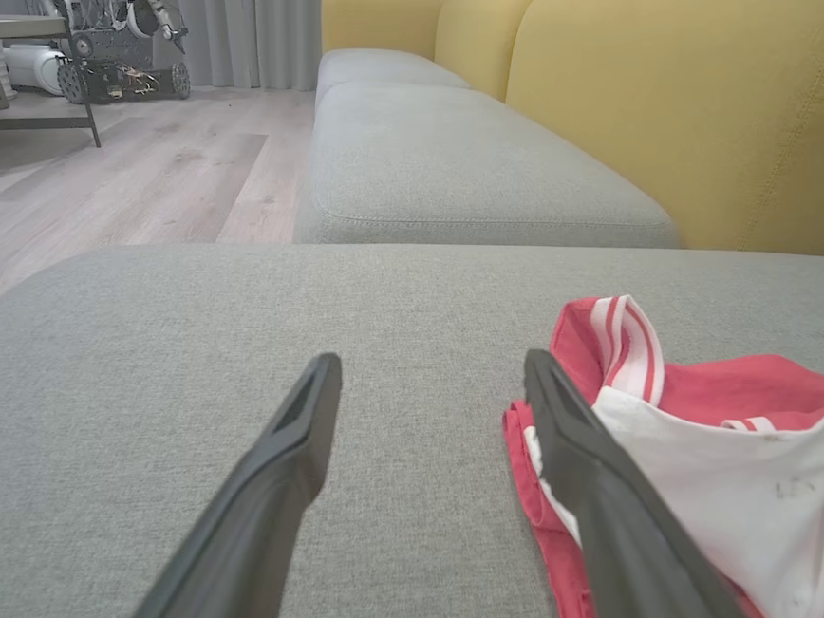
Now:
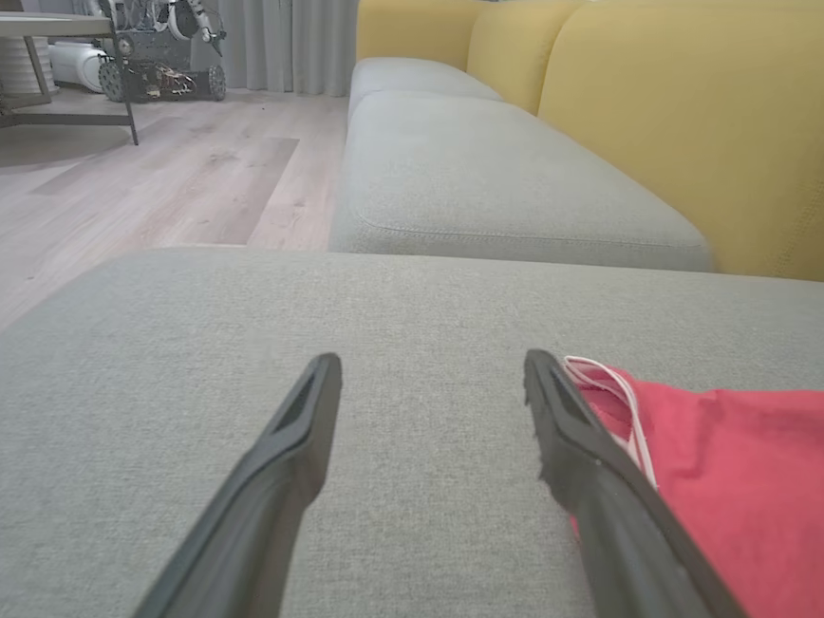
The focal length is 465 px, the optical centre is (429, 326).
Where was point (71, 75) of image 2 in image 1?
[29, 78]
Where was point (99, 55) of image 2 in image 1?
[56, 57]
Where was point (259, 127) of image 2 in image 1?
[226, 124]
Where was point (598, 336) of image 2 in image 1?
[555, 314]
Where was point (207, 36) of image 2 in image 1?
[168, 33]
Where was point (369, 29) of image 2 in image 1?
[334, 21]
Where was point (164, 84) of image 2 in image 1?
[126, 83]
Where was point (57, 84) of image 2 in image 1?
[14, 88]
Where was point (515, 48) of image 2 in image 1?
[481, 35]
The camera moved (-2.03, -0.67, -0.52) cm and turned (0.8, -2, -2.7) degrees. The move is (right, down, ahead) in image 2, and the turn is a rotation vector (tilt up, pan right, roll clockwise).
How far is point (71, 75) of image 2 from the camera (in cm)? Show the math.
Same point in image 1: (29, 78)
Lens distortion: too large to triangulate
Depth by eye ≈ 271.8 cm
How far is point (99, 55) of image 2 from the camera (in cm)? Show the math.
Same point in image 1: (56, 57)
Lens distortion: too large to triangulate
Depth by eye ≈ 256.2 cm
